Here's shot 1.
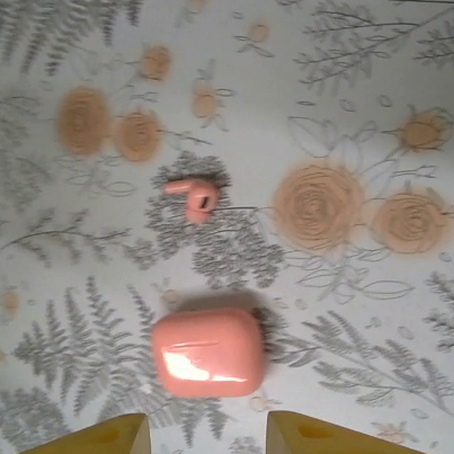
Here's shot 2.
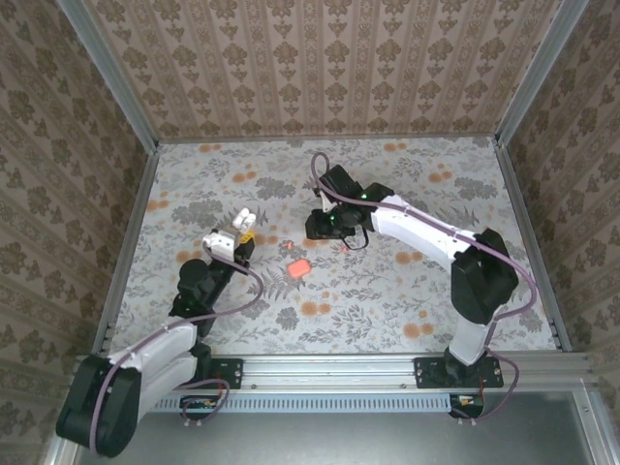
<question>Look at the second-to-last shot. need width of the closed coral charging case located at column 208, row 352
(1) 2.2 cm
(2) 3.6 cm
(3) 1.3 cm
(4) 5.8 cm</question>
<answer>4</answer>
